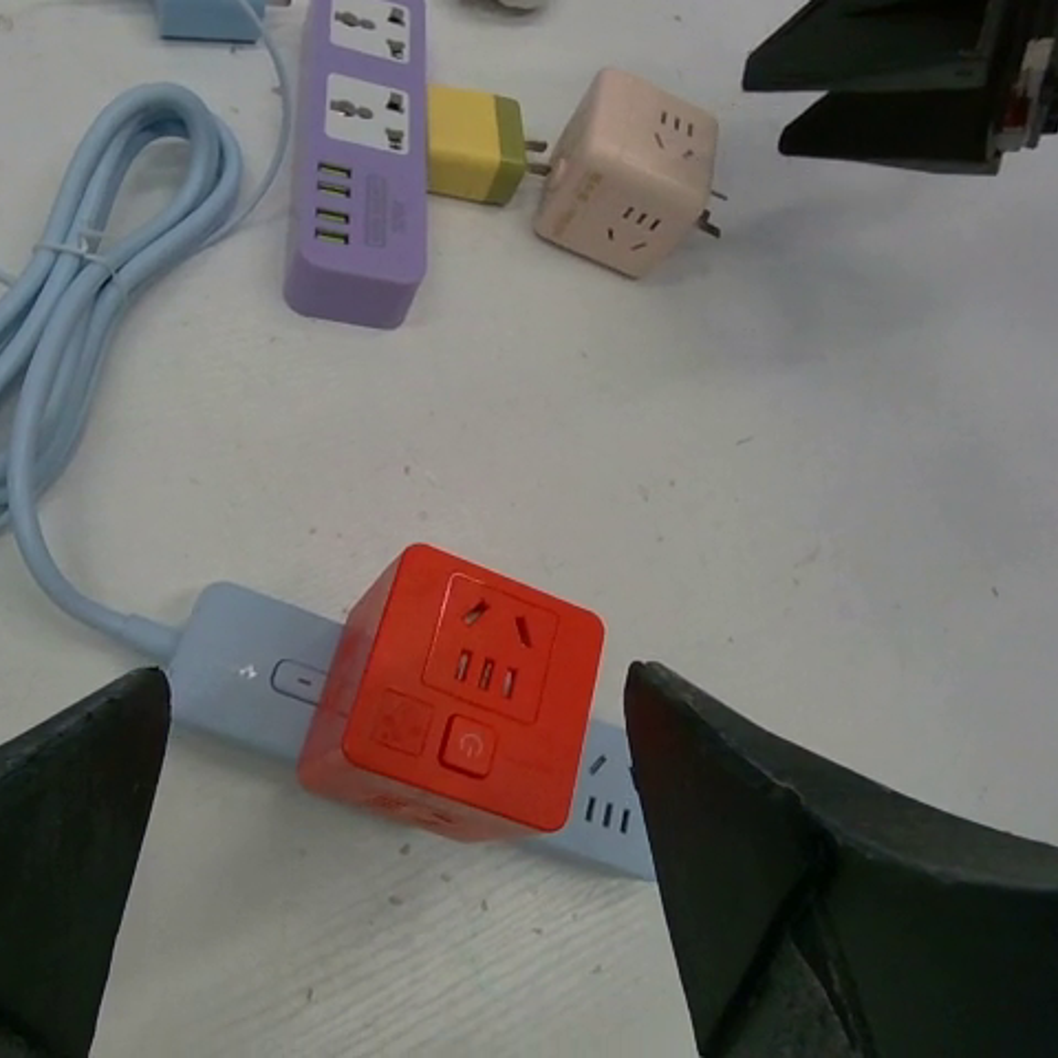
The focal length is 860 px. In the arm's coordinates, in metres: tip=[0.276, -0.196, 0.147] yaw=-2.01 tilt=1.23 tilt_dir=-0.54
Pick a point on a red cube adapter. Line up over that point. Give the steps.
Red cube adapter: pixel (455, 710)
Where the gripper would land: (336, 730)
Offset right in the image ≈ 0.027 m
Offset up in the image ≈ 0.005 m
Image right, in the arm's axes = (cos(yaw), sin(yaw)) = (cos(-2.01), sin(-2.01)) = (-0.425, -0.905)
Image up, in the arm's axes = (-sin(yaw), cos(yaw)) = (0.905, -0.425)
Move = offset right × image right + offset up × image up = 0.027 × (-0.425, -0.905) + 0.005 × (0.905, -0.425) = (-0.007, -0.027) m
New position = tip + move = (0.276, -0.196) + (-0.007, -0.027) = (0.269, -0.223) m
Distance to move = √((-0.007)² + (-0.027)²) = 0.028 m
Lined up to begin with (within 0.02 m)? 0.028 ≥ 0.02, so no
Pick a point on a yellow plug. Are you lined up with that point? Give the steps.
Yellow plug: pixel (479, 148)
Where the gripper would land: (336, 730)
Offset right in the image ≈ 0.057 m
Offset up in the image ≈ 0.250 m
Image right, in the arm's axes = (cos(yaw), sin(yaw)) = (cos(-2.01), sin(-2.01)) = (-0.425, -0.905)
Image up, in the arm's axes = (-sin(yaw), cos(yaw)) = (0.905, -0.425)
Move = offset right × image right + offset up × image up = 0.057 × (-0.425, -0.905) + 0.250 × (0.905, -0.425) = (0.202, -0.158) m
New position = tip + move = (0.276, -0.196) + (0.202, -0.158) = (0.478, -0.354) m
Distance to move = √(0.202² + (-0.158)²) = 0.256 m
Lined up (within 0.02 m)? 0.256 ≥ 0.02, so no
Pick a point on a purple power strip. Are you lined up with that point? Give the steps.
Purple power strip: pixel (355, 270)
Where the gripper would land: (336, 730)
Offset right in the image ≈ 0.007 m
Offset up in the image ≈ 0.172 m
Image right, in the arm's axes = (cos(yaw), sin(yaw)) = (cos(-2.01), sin(-2.01)) = (-0.425, -0.905)
Image up, in the arm's axes = (-sin(yaw), cos(yaw)) = (0.905, -0.425)
Move = offset right × image right + offset up × image up = 0.007 × (-0.425, -0.905) + 0.172 × (0.905, -0.425) = (0.153, -0.079) m
New position = tip + move = (0.276, -0.196) + (0.153, -0.079) = (0.429, -0.275) m
Distance to move = √(0.153² + (-0.079)²) = 0.172 m
Lined up (within 0.02 m)? 0.172 ≥ 0.02, so no
